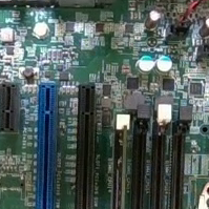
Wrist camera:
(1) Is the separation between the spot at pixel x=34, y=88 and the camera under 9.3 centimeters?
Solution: nope
